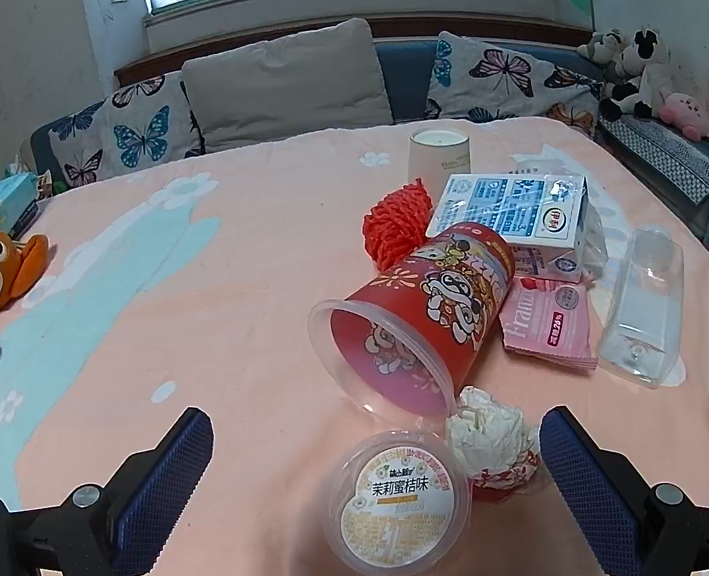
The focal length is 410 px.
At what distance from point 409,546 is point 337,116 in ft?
3.74

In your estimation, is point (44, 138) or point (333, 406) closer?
point (333, 406)

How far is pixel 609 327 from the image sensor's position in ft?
0.72

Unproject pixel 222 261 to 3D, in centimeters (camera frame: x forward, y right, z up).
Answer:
(36.4, -12.3, 2.5)

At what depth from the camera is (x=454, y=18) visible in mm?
1276

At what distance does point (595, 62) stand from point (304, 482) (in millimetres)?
1568

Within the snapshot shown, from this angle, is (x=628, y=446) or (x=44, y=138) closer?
(x=628, y=446)

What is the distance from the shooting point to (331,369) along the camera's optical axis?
0.24 metres

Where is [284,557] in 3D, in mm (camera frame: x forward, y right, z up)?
(166, -36, -132)

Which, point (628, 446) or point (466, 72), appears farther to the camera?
point (466, 72)

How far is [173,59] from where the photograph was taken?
131.6cm

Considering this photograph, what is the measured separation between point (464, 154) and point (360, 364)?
0.20m

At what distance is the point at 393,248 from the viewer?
0.28 metres

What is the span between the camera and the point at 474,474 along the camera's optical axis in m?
0.15

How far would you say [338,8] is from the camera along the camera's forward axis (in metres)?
1.57

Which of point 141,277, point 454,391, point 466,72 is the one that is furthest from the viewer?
point 466,72

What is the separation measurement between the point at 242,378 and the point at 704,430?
31.4 centimetres

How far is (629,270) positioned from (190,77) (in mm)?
1247

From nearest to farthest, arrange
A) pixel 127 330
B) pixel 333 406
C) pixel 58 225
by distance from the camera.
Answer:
pixel 333 406 → pixel 127 330 → pixel 58 225

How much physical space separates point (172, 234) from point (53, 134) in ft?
3.97

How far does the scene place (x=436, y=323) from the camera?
180mm

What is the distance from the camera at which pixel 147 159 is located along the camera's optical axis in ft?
3.63

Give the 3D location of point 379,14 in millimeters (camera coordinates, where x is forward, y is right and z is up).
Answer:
(1469, 93, 1188)
